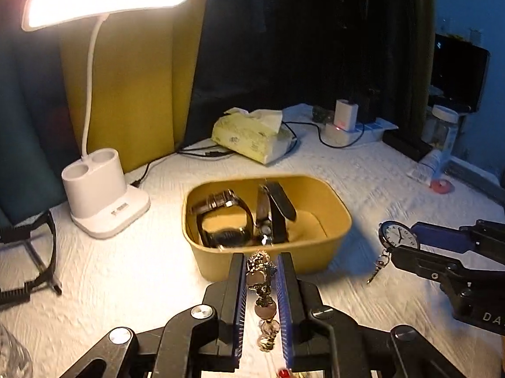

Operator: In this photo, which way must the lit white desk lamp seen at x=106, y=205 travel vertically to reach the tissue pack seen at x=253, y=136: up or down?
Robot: Up
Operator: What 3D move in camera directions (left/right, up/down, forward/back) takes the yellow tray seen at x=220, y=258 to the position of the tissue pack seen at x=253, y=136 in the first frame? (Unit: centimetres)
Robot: Right by 2.2 cm, up by 14.6 cm and forward by 20.9 cm
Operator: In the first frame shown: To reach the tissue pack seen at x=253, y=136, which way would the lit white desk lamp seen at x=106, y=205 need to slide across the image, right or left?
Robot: Right
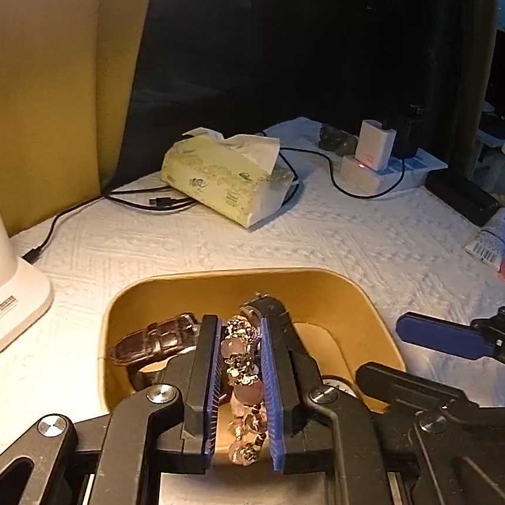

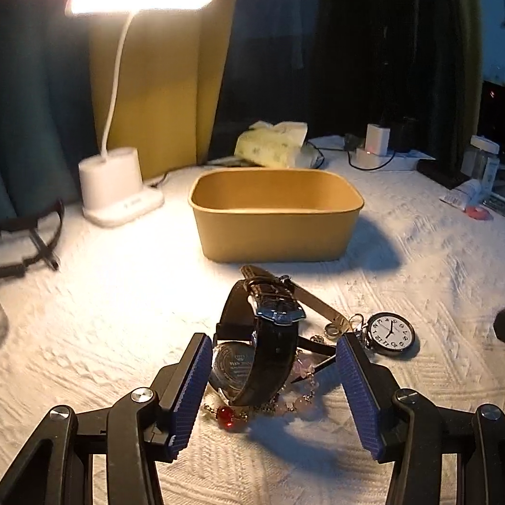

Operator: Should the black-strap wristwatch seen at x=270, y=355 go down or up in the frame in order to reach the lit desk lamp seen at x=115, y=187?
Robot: Up
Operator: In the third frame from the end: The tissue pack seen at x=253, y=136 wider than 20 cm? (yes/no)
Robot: No
